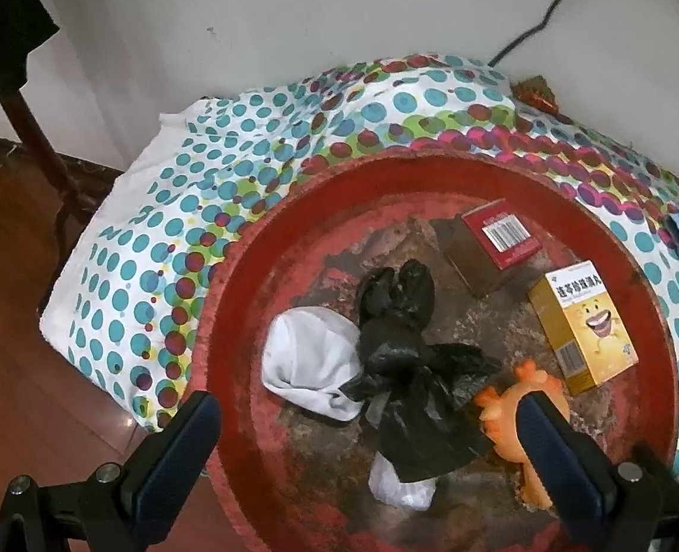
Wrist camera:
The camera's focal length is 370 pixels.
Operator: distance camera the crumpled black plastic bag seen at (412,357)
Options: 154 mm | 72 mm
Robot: 154 mm
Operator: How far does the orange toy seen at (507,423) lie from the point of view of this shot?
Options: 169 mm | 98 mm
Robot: 169 mm
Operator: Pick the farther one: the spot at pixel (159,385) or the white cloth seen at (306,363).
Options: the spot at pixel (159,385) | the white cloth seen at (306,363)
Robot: the spot at pixel (159,385)
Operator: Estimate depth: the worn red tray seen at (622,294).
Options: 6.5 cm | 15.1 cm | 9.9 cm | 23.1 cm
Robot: 23.1 cm
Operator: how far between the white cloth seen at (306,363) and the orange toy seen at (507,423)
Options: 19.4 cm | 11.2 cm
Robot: 11.2 cm
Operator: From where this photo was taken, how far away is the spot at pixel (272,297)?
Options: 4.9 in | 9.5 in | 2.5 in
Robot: 9.5 in
